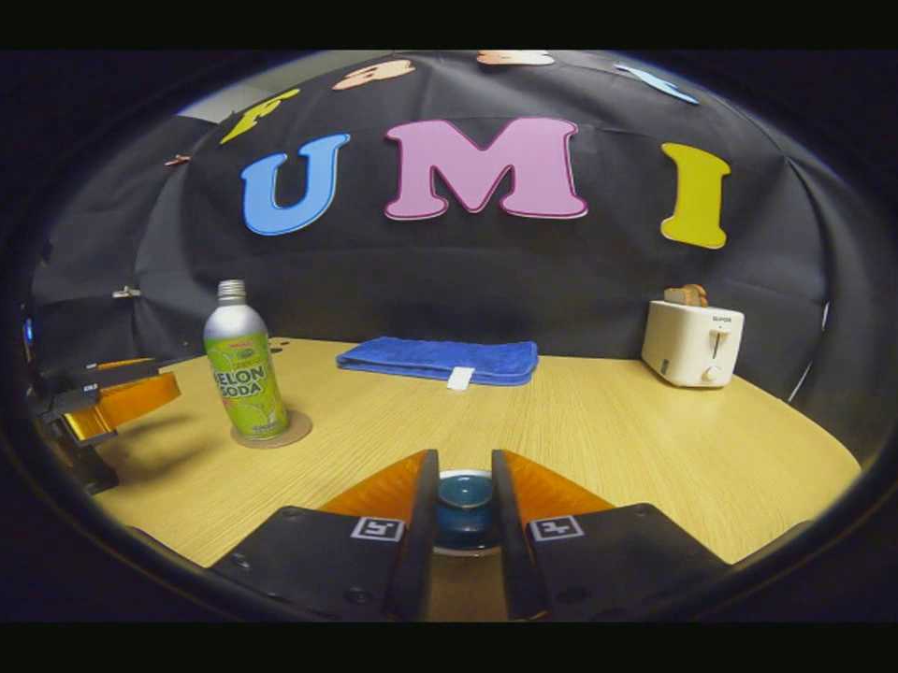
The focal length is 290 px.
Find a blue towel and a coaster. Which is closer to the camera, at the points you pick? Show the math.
Blue towel: at (389, 356), depth ≈ 48.1 cm
Coaster: at (297, 422), depth ≈ 26.8 cm
Compare the depths: 26.8 < 48.1
Closer: coaster
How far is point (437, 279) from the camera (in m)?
0.513
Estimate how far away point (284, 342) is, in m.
0.606
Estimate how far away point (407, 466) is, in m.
0.123
